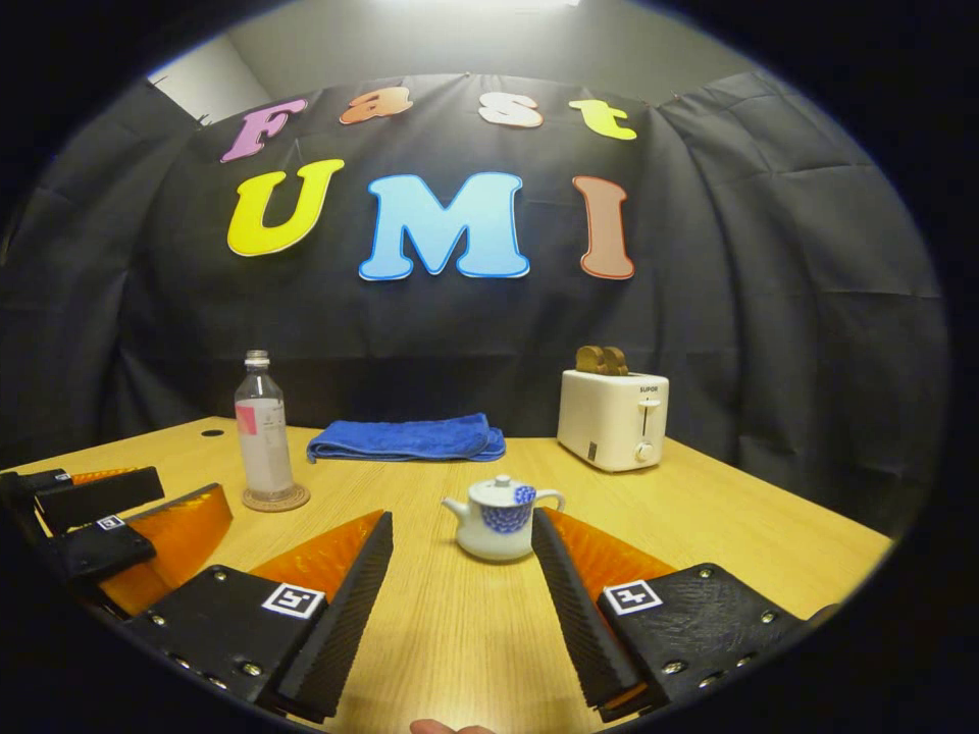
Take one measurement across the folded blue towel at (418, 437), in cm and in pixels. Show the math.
Physical span: about 34.8 cm
Edges: (314, 438), (504, 437)
Apparent span = sqrt((504 - 314)^2 + (438 - 437)^2) = 190 px
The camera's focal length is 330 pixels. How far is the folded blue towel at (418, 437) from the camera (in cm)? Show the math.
Distance from the camera = focal length * physical span / apparent span = 330 * 34.8 / 190 = 60.4 cm
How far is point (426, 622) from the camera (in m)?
0.169
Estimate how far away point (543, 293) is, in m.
0.652
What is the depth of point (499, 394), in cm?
67.2
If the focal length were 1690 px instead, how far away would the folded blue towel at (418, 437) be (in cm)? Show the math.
Distance from the camera = focal length * physical span / apparent span = 1690 * 34.8 / 190 = 309.5 cm
